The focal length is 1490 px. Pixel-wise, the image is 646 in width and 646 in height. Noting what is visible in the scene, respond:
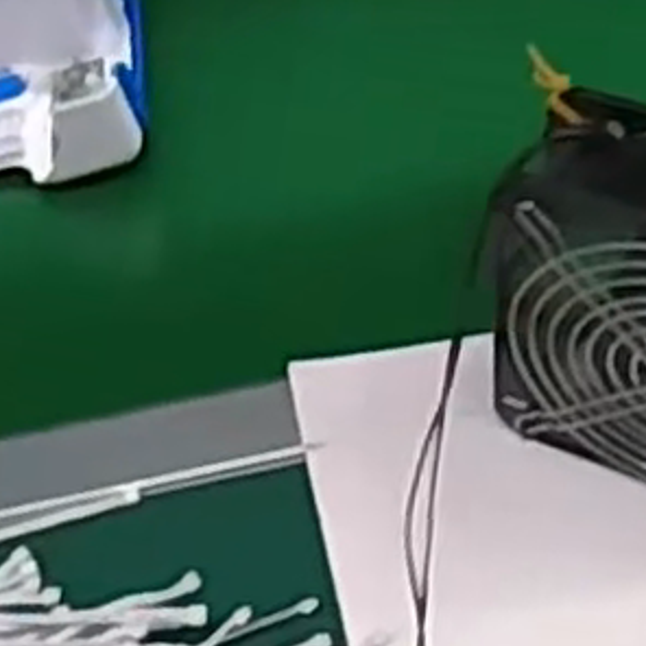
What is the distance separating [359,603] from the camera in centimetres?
56.7

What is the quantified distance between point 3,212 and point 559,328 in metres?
0.317

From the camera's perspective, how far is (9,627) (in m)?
0.561

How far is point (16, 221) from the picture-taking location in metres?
0.738

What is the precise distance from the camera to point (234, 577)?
1.874 feet

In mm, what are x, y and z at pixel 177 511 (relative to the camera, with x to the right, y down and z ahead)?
(-58, 75, 595)

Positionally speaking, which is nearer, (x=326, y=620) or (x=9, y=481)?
(x=326, y=620)

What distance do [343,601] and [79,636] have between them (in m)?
0.099

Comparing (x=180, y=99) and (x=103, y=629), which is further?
(x=180, y=99)

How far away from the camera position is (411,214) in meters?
0.783

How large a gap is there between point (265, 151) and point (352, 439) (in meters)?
0.210

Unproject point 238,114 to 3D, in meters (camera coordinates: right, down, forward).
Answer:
(-0.043, -0.107, 0.768)

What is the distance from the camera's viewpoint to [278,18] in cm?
78.4

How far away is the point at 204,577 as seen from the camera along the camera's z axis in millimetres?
572

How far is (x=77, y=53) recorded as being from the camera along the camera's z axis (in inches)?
30.69

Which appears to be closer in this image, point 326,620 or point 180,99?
point 326,620

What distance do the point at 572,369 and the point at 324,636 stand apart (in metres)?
0.135

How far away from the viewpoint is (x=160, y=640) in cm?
54.4

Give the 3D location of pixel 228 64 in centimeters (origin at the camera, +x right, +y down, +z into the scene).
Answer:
(-4.9, -13.4, 77.2)

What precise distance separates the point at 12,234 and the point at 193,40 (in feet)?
0.448

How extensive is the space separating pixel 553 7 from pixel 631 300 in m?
0.320
